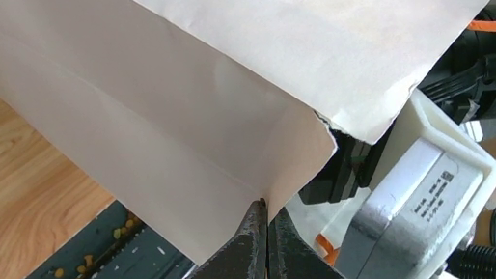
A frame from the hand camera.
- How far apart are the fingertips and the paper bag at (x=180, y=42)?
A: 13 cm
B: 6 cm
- B
